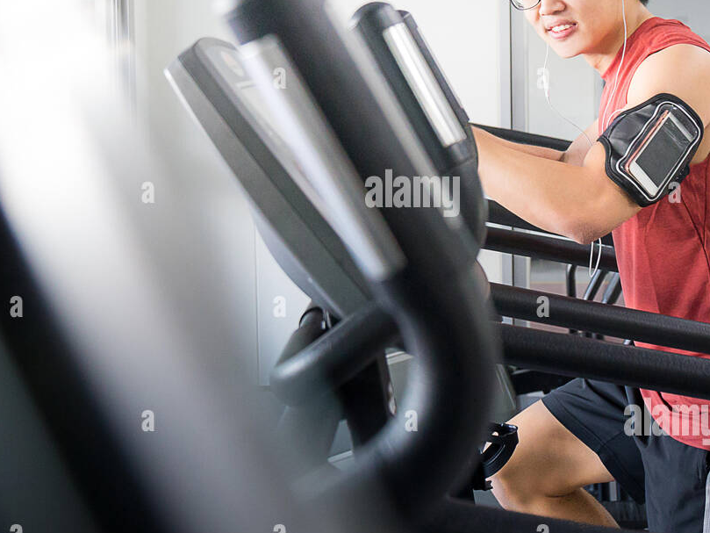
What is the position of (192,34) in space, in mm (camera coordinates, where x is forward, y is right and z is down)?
(3194, -612, -877)

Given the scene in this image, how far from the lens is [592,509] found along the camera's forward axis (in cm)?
141

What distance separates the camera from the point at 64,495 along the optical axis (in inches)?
19.5

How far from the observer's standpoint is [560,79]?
18.3 ft

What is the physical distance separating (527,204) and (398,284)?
0.75 meters

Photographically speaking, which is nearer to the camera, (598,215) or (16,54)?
(16,54)

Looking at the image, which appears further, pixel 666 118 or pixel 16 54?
pixel 666 118

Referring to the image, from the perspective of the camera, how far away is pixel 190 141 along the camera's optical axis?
3226 mm

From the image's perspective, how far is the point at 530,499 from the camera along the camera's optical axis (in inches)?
54.2

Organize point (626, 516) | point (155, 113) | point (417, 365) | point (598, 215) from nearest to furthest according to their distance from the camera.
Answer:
1. point (417, 365)
2. point (598, 215)
3. point (626, 516)
4. point (155, 113)

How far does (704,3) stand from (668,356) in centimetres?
582

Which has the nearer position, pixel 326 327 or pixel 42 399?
pixel 42 399

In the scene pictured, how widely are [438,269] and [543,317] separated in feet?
1.73

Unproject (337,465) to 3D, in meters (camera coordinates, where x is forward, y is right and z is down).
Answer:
(0.58, -0.01, 0.14)

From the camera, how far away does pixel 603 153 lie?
1.04m

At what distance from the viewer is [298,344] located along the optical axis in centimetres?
83

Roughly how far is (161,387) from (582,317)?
50cm

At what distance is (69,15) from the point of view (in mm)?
493

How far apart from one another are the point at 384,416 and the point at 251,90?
0.98 feet

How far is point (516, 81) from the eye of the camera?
3141mm

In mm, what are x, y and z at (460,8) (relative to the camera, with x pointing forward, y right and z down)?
(3115, 397, -974)

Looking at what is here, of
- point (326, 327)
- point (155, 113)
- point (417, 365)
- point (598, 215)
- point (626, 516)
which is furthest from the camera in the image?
point (155, 113)

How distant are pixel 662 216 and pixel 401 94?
0.73 m
